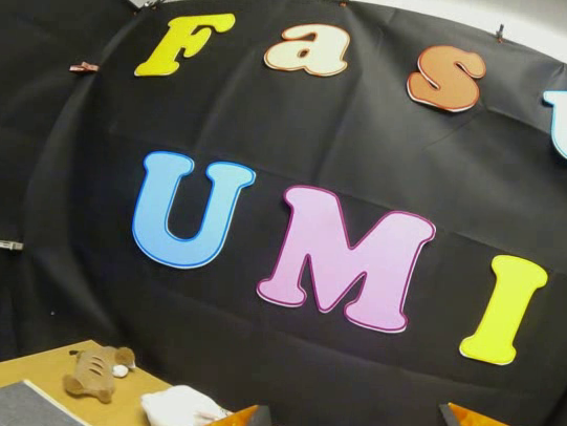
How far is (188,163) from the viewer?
2.980 feet

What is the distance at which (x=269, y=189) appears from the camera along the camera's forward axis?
0.840m

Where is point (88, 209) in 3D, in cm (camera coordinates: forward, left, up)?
(99.7, 64.1, 4.3)

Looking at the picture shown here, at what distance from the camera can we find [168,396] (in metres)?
0.549

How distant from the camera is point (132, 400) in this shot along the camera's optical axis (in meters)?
0.646

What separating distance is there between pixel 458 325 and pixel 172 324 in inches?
29.13

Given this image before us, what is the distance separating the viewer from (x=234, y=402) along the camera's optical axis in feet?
2.543

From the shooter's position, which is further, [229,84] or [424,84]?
[229,84]

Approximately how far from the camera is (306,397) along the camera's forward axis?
28.84 inches

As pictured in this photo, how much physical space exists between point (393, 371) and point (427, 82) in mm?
857

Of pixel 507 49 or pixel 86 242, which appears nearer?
pixel 507 49

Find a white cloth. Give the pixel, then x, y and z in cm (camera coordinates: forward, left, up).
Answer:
[179, 411], at (51.8, 21.8, -39.9)

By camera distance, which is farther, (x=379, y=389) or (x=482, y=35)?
(x=482, y=35)

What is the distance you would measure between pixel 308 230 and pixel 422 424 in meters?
0.638

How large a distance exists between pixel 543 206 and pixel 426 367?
0.559 meters

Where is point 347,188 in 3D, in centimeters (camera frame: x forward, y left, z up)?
(79.6, -14.7, 6.8)

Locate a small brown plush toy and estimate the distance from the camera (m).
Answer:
(95, 371), 0.636 m

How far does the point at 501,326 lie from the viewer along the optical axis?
66.4cm

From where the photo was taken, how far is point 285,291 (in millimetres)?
790
